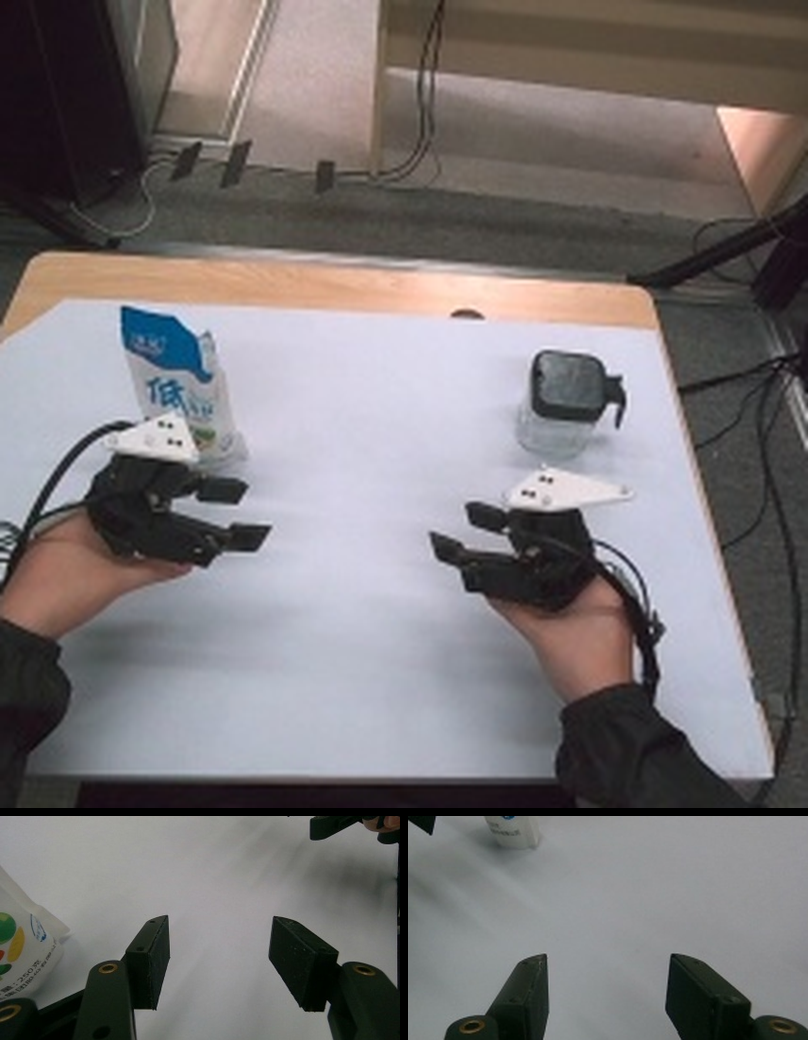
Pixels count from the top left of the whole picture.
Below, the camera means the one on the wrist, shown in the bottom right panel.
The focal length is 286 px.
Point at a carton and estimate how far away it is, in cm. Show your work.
Location: (512, 824)
Opposite edges: (488, 826), (538, 826)
Apparent size = 538 - 488 = 50 px
True size ≈ 5.0 cm
Distance from the camera = focal length · true size / apparent size = 286 · 5.0 / 50 = 28.6 cm
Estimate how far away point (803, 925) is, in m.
0.193
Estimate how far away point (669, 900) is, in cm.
22.6
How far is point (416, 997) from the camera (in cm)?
20.8
